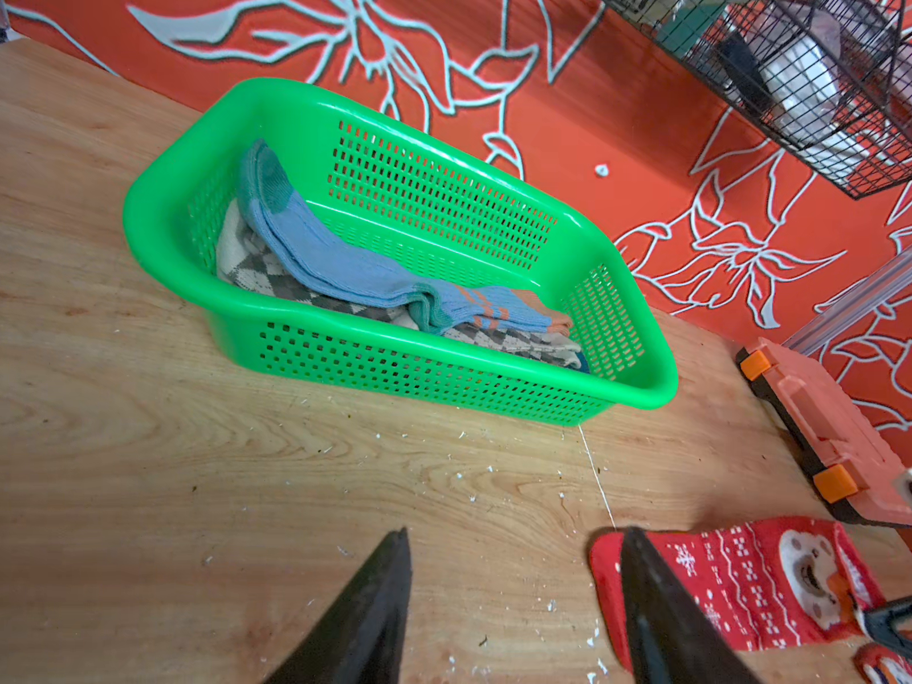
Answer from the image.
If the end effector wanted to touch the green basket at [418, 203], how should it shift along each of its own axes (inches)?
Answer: 3.8 inches to the left; 0.7 inches up; 14.0 inches forward
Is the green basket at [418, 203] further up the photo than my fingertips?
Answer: yes
